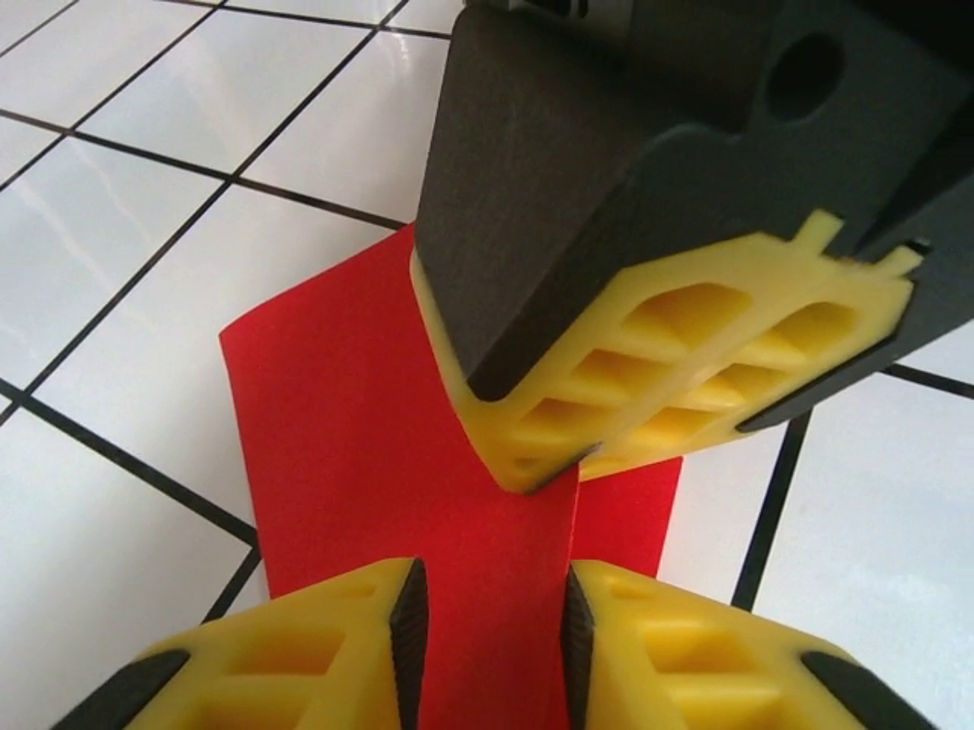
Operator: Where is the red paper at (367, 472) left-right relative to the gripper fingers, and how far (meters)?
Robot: 0.029m to the left
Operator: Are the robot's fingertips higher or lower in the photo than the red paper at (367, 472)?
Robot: lower
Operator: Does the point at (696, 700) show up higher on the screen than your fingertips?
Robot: no
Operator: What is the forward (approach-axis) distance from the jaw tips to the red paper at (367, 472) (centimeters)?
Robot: 4.7cm
